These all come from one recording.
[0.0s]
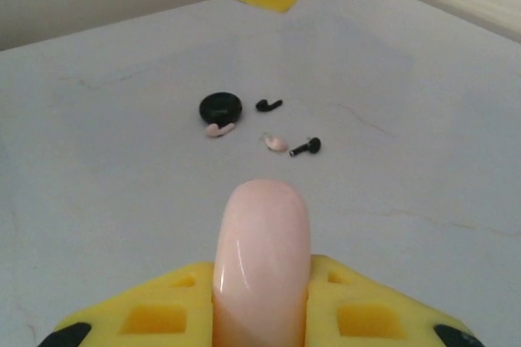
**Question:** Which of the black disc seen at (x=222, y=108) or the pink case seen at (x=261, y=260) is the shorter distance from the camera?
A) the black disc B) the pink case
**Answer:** B

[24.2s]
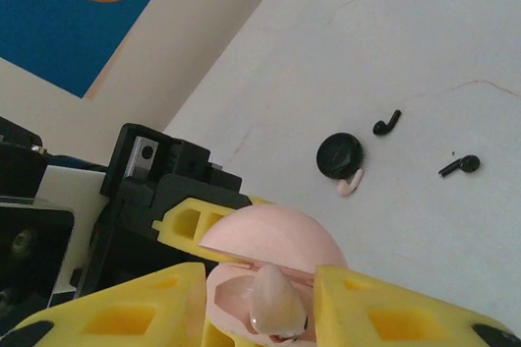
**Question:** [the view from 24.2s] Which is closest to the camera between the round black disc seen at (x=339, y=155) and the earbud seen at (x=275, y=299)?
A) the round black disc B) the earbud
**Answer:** B

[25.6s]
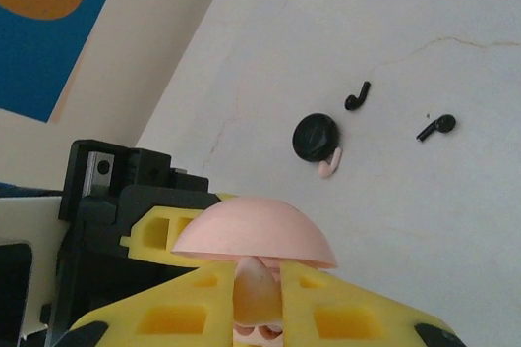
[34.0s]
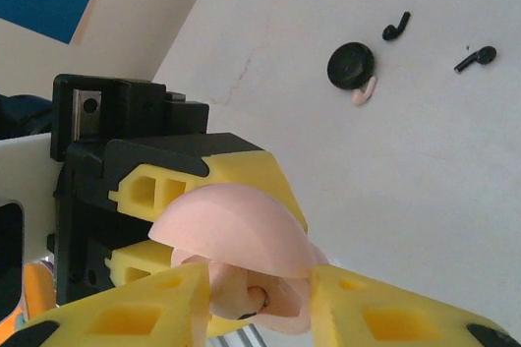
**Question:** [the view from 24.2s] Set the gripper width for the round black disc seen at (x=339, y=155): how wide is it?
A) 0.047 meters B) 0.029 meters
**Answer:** A

